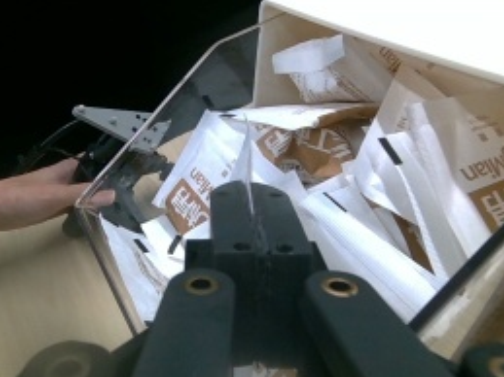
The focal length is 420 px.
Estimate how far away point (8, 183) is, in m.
0.39
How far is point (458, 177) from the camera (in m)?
0.12
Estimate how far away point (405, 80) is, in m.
0.16
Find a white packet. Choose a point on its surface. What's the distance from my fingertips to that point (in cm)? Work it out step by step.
Where the fingertips would meet: pixel (242, 216), depth ≈ 11.2 cm
White packet: pixel (329, 65), depth ≈ 16.5 cm
Ahead = object depth − fingertip depth = 16.5 − 11.2 = 5.3 cm
Right of the fingertips ≈ 3.8 cm
Down from the fingertips ≈ -5.6 cm
Straight-line distance = √(ahead² + right² + down²) = √(5.3² + 3.8² + (-5.6)²) = 8.6 cm
